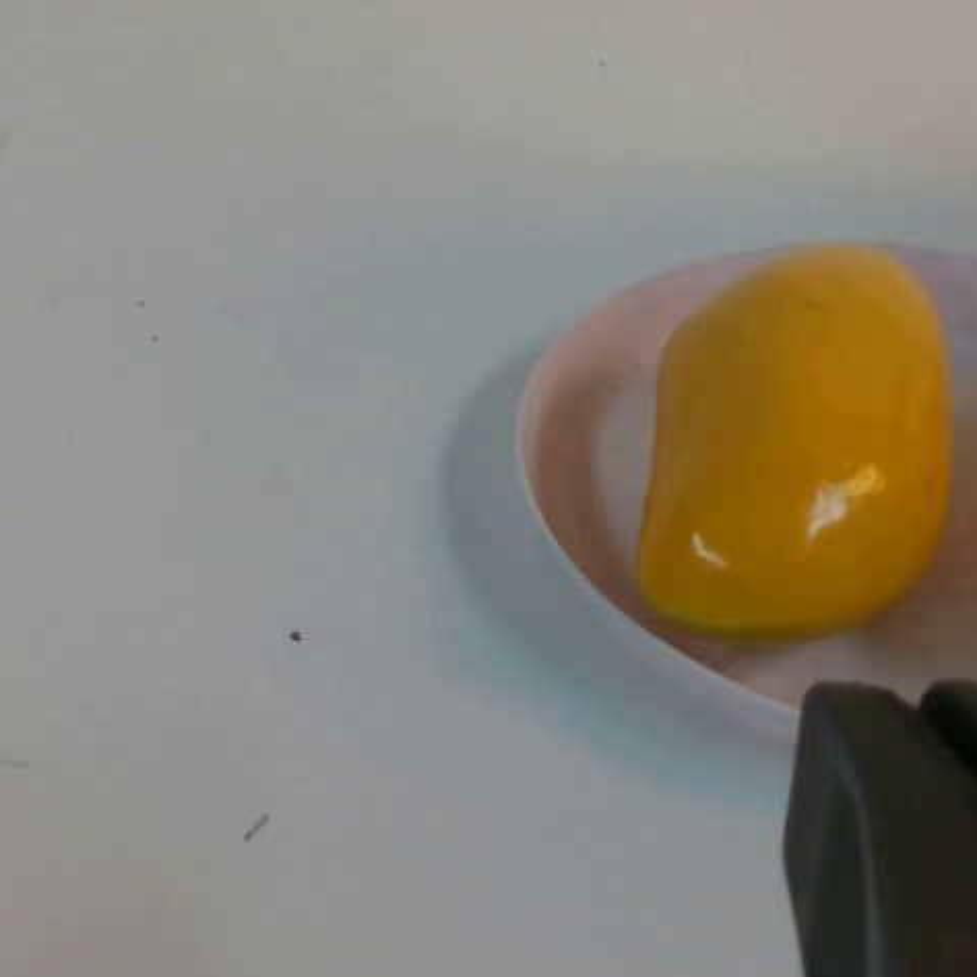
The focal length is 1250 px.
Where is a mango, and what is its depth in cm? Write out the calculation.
Pixel: (794, 507)
Edge pixels: (655, 427), (949, 458)
Size in the image = sqrt((949 - 655)**2 + (458 - 427)**2) = 296 px
True size ~ 6.1 cm
Depth = focal length * true size / size in the image = 1250 * 6.1 / 296 = 25.8 cm
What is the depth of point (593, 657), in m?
0.279
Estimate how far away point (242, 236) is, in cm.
41.3
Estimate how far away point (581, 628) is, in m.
0.285
